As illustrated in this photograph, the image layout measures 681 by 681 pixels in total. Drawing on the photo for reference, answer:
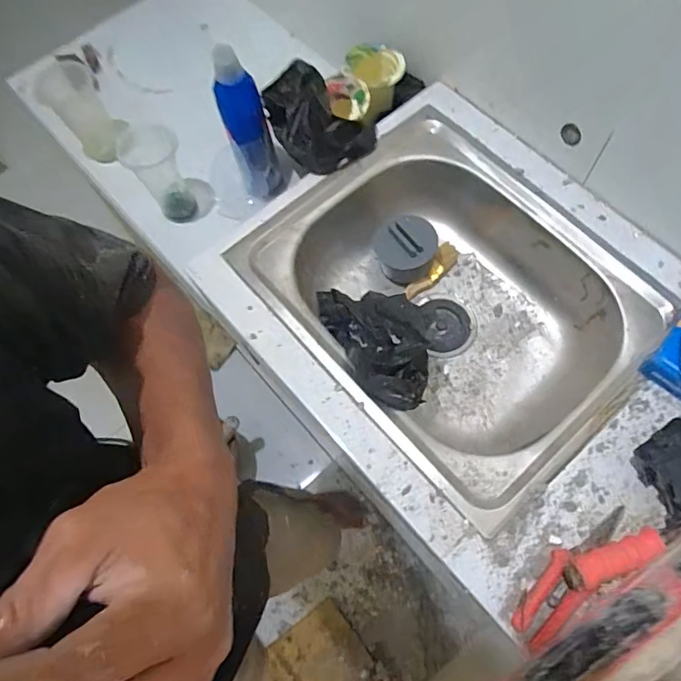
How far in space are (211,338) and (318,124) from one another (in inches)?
34.60

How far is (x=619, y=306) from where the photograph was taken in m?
0.655

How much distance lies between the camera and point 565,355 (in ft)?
2.357

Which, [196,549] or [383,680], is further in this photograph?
[383,680]

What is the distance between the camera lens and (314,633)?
4.112 feet

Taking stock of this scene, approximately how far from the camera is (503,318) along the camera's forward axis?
0.775 meters

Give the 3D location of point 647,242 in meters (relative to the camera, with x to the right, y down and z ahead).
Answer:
(0.421, -0.134, 0.665)

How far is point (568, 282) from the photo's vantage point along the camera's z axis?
71.0 cm

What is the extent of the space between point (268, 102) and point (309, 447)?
3.067 feet

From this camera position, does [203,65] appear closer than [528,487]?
No

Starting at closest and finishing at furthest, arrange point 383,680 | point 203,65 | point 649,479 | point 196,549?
point 196,549, point 649,479, point 203,65, point 383,680

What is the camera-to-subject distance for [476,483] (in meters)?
0.566

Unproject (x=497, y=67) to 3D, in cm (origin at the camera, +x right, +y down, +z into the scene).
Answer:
(23.3, -40.2, 73.3)

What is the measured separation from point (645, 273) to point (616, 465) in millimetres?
264

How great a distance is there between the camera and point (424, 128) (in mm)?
753

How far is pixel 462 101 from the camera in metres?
0.774

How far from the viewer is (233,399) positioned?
4.979ft

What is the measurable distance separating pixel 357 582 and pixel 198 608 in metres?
1.263

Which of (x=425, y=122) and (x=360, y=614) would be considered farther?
(x=360, y=614)

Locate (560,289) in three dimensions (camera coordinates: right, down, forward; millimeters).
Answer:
(329, -75, 727)

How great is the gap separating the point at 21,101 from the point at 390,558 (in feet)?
4.449

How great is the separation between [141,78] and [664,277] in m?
1.045

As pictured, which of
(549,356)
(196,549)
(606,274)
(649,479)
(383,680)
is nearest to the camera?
(196,549)
